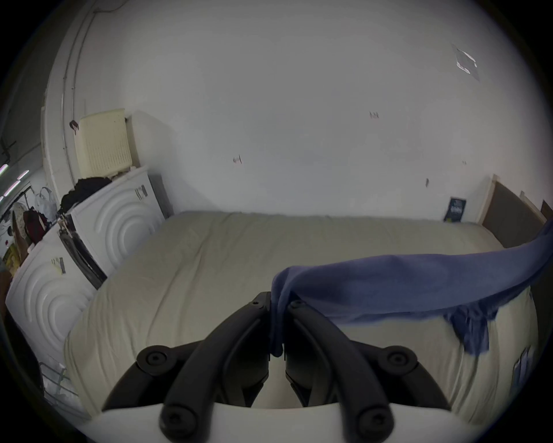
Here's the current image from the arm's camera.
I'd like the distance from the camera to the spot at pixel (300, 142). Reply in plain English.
The camera is separated from the spot at pixel (300, 142) by 664 mm.
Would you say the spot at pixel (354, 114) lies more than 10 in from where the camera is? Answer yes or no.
yes
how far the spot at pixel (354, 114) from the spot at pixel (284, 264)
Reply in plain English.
From the spot at pixel (354, 114) to the spot at pixel (284, 264) it is 660 mm.
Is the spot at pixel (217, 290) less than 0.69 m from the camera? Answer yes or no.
yes
